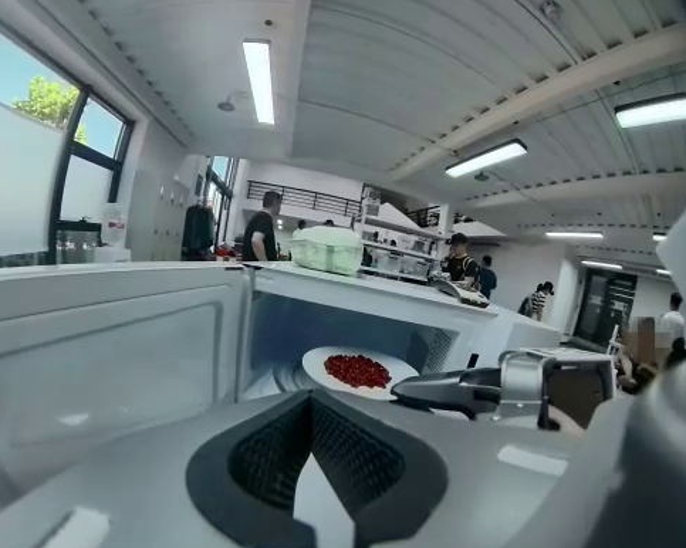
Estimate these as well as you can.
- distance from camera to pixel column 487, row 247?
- 5.7 m from the camera.
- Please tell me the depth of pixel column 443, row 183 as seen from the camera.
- Estimated at 3.9 m.
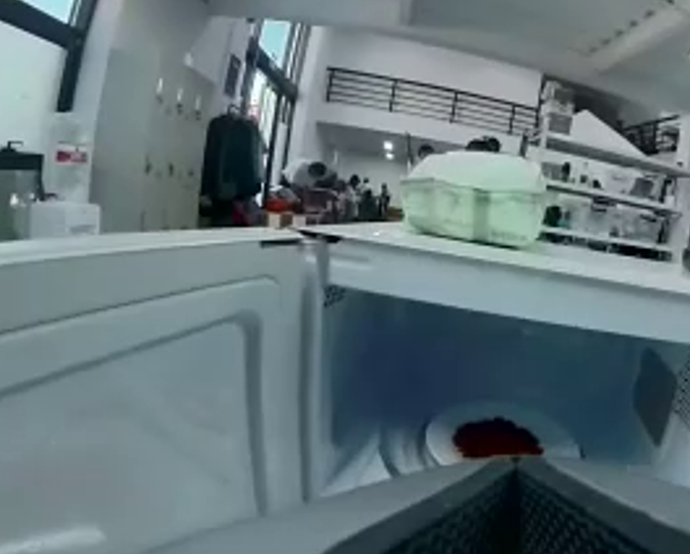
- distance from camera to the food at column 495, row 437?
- 0.4 m from the camera.
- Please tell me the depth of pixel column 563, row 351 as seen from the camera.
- Estimated at 0.5 m.
